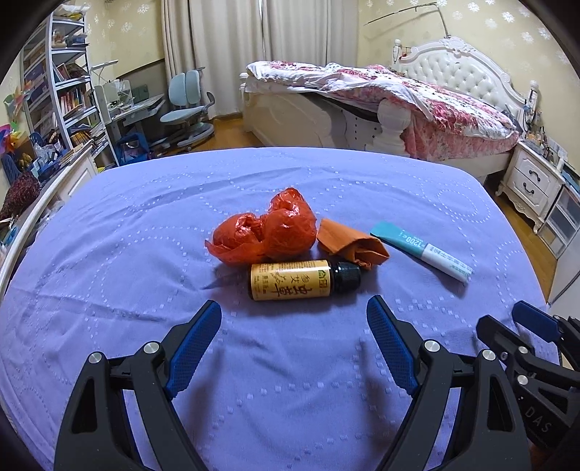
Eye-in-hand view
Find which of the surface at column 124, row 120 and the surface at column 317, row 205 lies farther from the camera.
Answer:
surface at column 124, row 120
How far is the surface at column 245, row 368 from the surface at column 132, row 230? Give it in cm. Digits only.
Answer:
19.1
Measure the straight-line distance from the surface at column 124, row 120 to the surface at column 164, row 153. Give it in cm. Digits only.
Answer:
61.0
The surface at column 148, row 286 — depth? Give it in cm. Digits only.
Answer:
15.2
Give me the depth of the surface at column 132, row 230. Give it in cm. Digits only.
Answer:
19.8
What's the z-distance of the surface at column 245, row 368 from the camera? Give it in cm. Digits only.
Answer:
11.3
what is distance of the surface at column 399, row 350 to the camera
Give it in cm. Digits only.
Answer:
7.2
